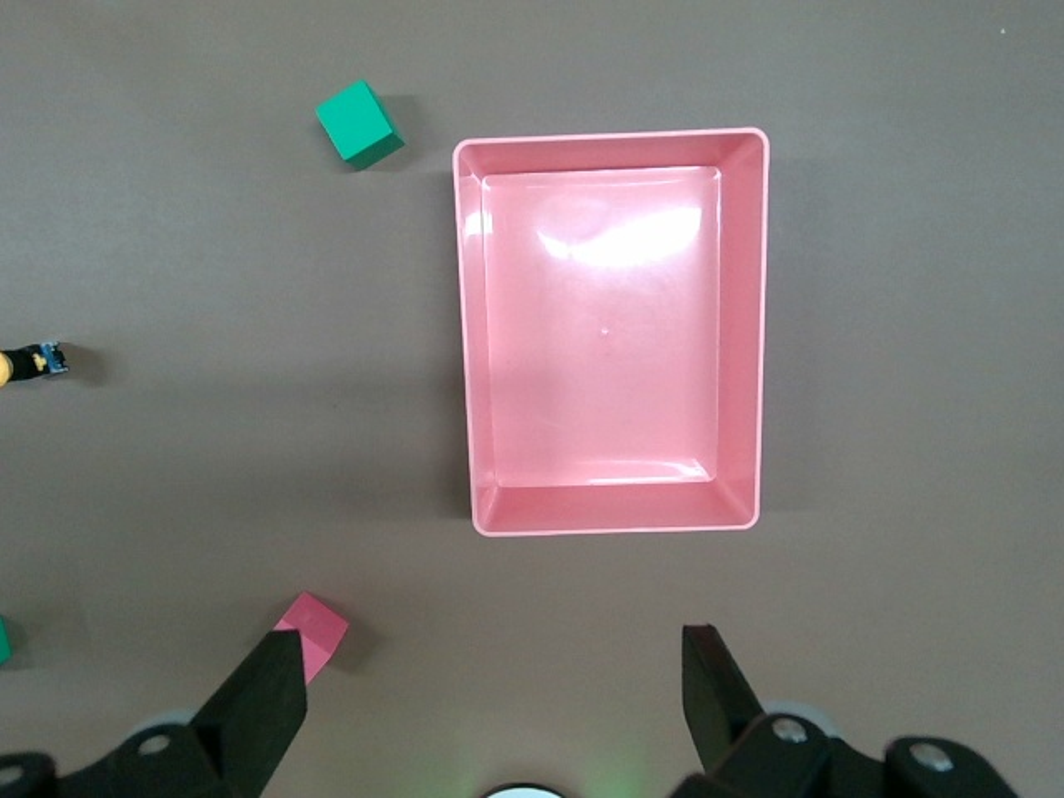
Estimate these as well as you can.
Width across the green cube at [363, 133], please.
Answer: 5cm
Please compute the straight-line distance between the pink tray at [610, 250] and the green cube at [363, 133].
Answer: 23cm
